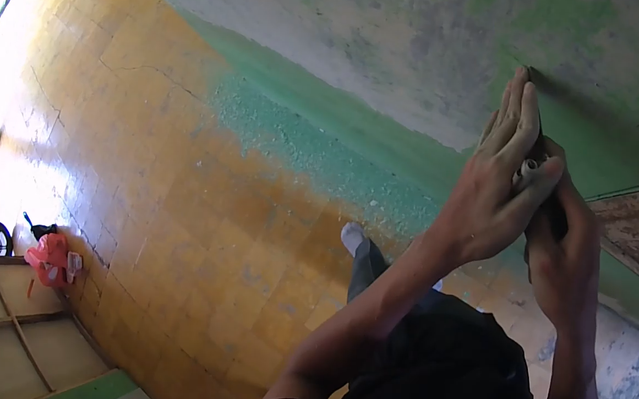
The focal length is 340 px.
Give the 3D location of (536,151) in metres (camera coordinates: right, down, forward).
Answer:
(0.176, -0.040, 0.233)

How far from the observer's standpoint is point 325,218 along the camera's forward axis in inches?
59.85

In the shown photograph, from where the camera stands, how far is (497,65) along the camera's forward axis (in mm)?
272

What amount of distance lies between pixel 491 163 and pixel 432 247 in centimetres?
8.8

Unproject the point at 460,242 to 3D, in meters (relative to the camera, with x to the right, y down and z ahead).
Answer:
(0.113, 0.036, 0.257)

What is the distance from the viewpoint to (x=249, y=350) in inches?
61.25

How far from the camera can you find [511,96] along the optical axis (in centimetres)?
25.2

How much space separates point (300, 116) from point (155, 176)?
880 millimetres

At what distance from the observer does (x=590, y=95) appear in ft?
0.68

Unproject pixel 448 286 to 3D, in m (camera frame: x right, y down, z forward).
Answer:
(0.515, 0.362, 1.280)

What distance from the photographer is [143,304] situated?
1.71 meters

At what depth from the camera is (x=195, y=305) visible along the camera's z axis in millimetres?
1640

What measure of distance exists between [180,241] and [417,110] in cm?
151.7

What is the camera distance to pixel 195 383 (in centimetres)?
157.2

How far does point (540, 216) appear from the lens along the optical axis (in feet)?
0.74

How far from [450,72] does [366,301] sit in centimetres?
27.0

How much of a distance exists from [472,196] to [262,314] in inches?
58.21
